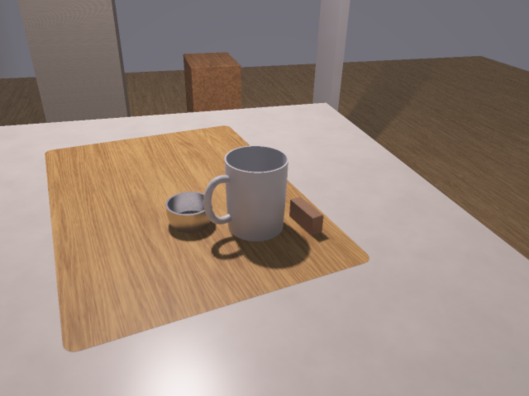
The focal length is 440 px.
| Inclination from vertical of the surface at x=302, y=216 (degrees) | 1 |
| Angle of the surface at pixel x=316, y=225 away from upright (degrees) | 0 |
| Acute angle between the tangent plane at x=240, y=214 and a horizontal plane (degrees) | 88 |
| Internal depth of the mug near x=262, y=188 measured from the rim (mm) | 98 |
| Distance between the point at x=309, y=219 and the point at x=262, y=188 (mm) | 89 |
